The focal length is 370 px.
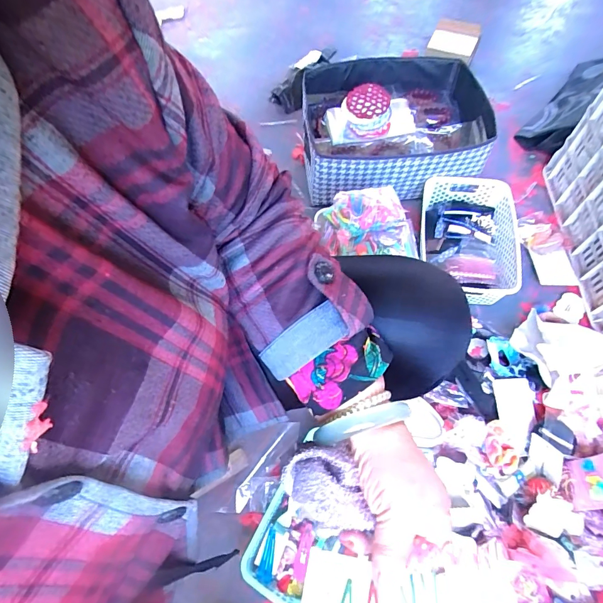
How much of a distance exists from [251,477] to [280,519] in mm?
91

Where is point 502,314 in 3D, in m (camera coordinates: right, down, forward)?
(0.448, 0.029, 0.817)

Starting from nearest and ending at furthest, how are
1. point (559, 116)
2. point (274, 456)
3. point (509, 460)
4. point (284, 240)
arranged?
1. point (284, 240)
2. point (509, 460)
3. point (274, 456)
4. point (559, 116)

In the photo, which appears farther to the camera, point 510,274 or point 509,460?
point 510,274

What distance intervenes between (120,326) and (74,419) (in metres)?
0.04

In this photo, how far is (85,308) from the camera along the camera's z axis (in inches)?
6.36

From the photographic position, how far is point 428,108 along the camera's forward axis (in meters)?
0.91

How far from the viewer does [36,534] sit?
0.516ft

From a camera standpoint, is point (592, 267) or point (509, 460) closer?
point (509, 460)

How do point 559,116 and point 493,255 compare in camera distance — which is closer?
point 493,255

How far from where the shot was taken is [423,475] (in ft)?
0.78

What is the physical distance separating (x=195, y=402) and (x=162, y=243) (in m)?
0.10

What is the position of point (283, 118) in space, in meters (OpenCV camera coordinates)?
(-0.055, -0.566, 1.131)

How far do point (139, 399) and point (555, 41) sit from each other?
163.3 cm

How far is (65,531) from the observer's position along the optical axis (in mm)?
166

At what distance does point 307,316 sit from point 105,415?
145 millimetres

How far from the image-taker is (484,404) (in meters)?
0.70

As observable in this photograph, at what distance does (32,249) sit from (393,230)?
2.136ft

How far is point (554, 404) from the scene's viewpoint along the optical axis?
0.67 metres

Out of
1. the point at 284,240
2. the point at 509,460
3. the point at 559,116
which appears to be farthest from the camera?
the point at 559,116

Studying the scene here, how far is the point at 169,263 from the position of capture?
8.33 inches

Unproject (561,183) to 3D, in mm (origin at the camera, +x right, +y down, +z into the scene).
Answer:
(618, -280, 871)

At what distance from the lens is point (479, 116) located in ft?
2.74
